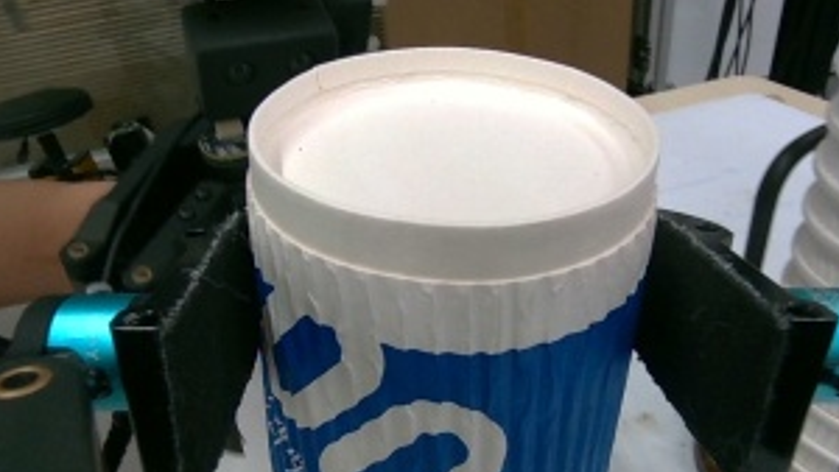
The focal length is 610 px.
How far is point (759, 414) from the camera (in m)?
0.08
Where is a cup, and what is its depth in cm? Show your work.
Location: (451, 163)
Endpoints: (267, 335), (633, 335)
Span in pixels = 633 - 267 = 366 px
Actual span ~ 5.3 cm
Depth = focal length * actual span / span in pixels = 610 * 5.3 / 366 = 8.8 cm
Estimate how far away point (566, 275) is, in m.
0.07
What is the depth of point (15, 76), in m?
1.94
